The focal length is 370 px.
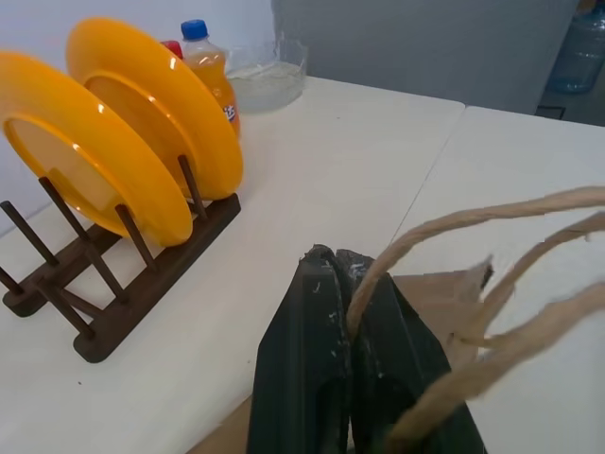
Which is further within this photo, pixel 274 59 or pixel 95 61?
pixel 274 59

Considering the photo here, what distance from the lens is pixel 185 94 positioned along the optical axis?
0.965 feet

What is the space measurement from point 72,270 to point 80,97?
0.630 ft

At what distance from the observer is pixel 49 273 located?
350mm

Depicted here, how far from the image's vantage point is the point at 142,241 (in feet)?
1.050

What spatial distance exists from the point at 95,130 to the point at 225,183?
5.53 inches

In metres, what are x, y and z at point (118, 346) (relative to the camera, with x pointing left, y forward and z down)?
(0.153, 0.310, 0.098)

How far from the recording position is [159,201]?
29.0 cm

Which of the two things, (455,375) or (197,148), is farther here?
(197,148)

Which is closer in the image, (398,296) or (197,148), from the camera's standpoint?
(398,296)

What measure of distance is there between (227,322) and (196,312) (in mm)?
32

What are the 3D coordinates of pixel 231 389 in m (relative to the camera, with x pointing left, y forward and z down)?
(0.052, 0.275, 0.118)

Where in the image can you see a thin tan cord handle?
(453,224)

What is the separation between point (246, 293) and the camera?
342 millimetres

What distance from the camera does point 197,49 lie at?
44.5cm

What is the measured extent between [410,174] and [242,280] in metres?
0.244

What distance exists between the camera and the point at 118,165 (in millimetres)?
262

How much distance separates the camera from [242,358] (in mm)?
293
